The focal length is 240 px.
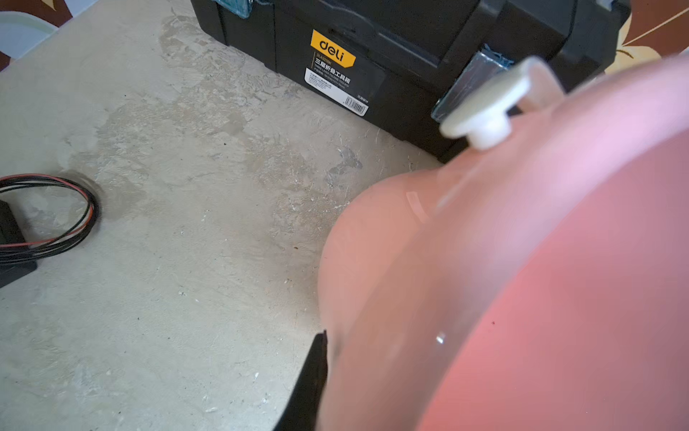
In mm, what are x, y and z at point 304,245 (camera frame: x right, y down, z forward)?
(-41, 34, 257)

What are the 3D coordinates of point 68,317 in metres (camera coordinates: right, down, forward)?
(-0.223, 0.081, 0.196)

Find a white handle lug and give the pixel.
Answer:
(484, 107)

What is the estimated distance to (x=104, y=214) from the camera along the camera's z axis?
22.4cm

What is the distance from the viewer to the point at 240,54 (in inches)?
12.34

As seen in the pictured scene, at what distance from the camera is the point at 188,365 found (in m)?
0.204

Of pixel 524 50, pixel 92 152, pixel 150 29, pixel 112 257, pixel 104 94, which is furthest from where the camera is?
pixel 150 29

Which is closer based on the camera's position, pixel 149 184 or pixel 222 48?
pixel 149 184

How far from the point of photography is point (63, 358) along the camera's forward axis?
188 millimetres

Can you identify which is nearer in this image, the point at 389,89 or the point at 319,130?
the point at 389,89

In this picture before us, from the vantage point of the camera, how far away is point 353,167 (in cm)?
30.0

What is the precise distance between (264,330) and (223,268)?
67 mm

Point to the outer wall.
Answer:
[484,280]

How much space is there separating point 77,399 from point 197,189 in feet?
0.580

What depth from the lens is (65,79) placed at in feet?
0.833

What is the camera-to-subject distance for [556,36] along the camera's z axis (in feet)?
0.585

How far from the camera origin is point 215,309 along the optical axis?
0.221 meters

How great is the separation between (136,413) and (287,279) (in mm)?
146

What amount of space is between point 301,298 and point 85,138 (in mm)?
263
